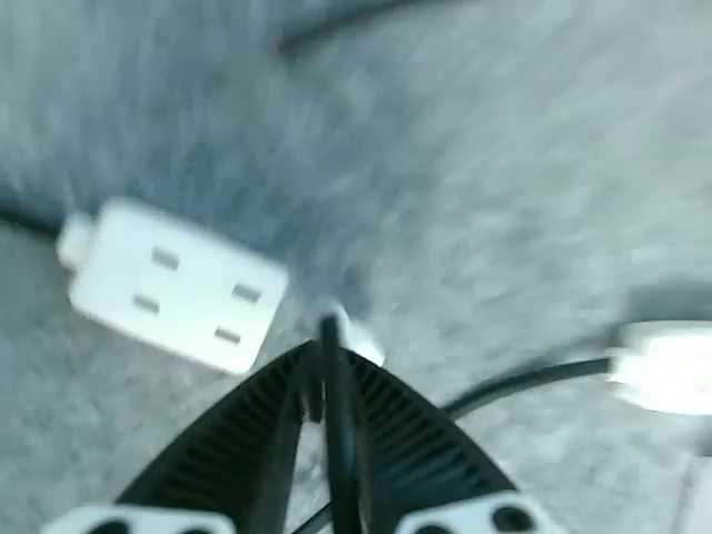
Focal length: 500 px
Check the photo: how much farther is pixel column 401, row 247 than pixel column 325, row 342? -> 28 millimeters
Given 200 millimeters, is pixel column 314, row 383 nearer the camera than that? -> yep
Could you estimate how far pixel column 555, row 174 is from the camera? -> 161 millimeters
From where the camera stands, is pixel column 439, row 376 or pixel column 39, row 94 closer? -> pixel column 39, row 94
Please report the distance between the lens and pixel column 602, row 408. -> 176 millimeters
